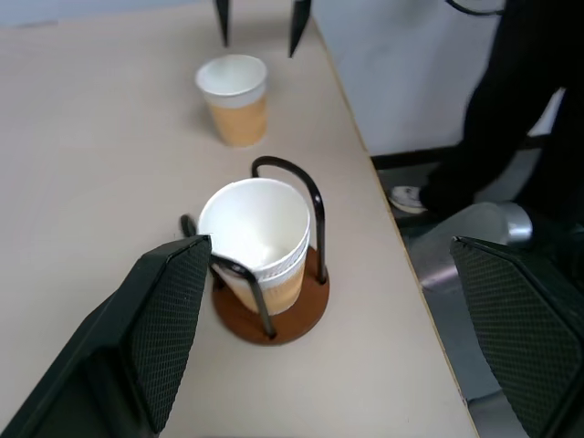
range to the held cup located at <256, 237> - 272 millimeters
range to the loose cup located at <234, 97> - 346 millimeters
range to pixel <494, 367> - 83 millimeters
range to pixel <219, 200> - 245 millimeters
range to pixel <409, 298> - 310 millimeters
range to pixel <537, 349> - 68 millimeters
